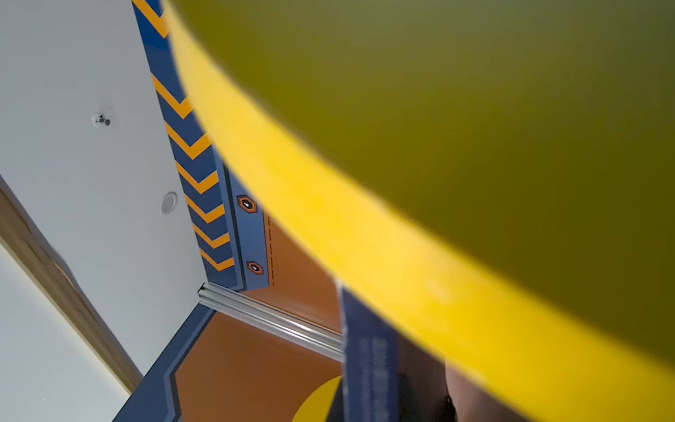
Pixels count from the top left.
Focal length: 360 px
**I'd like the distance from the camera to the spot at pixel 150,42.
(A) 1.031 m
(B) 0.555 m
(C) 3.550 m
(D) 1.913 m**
B

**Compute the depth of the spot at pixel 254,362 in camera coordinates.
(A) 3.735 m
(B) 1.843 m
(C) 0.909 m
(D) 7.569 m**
C

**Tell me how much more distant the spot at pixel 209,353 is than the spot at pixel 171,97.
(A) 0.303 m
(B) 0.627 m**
A

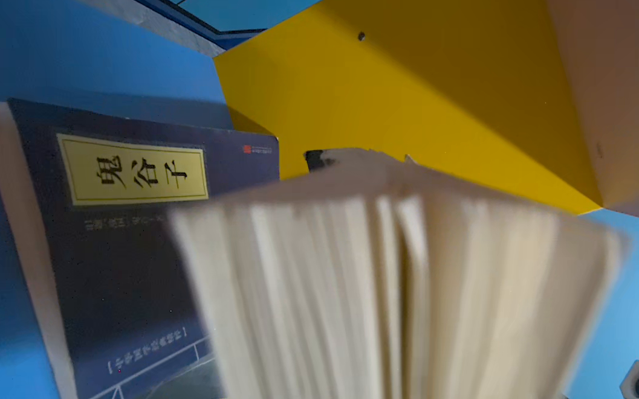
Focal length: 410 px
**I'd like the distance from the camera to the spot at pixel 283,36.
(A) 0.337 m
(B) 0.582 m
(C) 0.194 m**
A

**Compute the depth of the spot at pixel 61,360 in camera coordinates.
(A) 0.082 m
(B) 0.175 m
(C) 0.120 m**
B

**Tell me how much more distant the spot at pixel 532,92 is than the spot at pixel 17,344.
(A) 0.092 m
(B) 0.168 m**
A

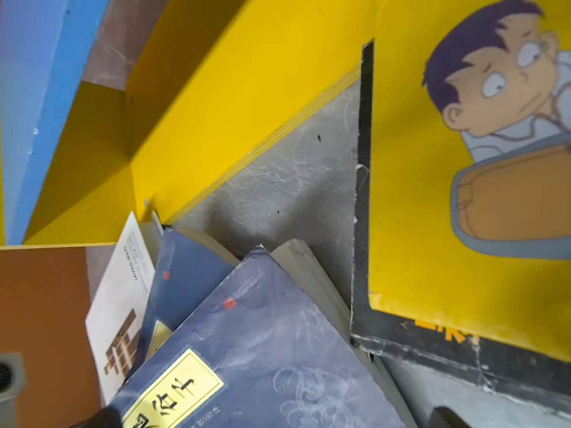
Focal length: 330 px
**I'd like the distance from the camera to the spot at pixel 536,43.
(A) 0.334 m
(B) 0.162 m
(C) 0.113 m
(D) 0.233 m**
C

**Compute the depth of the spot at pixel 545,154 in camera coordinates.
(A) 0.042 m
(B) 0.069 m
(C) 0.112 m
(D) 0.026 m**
C

